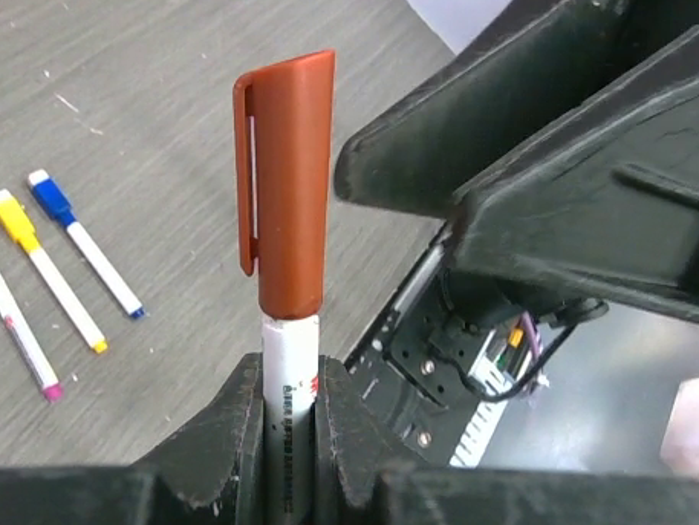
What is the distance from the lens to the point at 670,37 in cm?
15.5

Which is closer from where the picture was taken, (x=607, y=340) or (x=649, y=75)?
(x=649, y=75)

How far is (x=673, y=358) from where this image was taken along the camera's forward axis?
0.667 m

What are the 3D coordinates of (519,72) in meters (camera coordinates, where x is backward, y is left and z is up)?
(-0.147, -0.039, 0.044)

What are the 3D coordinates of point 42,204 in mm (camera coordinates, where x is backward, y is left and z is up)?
(-361, 193, 37)

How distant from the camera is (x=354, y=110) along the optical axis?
0.547 metres

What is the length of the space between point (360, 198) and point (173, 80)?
37.0 cm

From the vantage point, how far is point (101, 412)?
33.7 cm

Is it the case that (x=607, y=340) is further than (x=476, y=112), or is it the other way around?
(x=607, y=340)

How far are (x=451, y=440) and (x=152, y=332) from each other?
0.243 metres

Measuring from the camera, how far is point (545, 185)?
0.106 m

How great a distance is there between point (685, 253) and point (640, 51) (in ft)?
0.183

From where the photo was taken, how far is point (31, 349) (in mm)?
320

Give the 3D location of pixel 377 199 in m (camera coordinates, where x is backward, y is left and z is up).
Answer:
(-0.136, -0.006, 0.014)

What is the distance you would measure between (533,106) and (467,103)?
0.023m

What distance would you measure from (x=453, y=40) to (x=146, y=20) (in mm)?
353

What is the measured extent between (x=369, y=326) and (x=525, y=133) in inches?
12.74

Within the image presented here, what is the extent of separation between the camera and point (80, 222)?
1.223ft

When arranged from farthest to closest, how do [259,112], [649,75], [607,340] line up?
[607,340]
[649,75]
[259,112]

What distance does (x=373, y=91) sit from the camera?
0.572 metres

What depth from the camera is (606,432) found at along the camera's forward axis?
0.565 metres

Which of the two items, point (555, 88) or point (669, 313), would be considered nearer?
point (669, 313)

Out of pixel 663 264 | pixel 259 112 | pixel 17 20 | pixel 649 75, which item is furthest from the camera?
pixel 17 20
